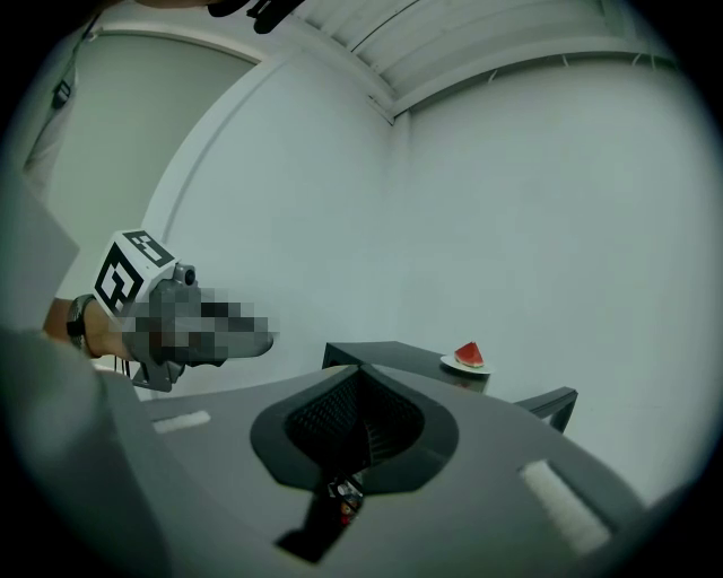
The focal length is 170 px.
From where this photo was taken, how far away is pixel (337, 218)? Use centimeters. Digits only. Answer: 80.0
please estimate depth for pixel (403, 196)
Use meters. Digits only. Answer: 0.942
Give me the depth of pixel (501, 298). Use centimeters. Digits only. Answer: 55.0
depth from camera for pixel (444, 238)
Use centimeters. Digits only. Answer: 75.2
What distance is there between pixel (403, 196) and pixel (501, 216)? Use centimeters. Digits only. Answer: 54.8
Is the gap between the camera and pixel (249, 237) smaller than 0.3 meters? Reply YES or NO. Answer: NO
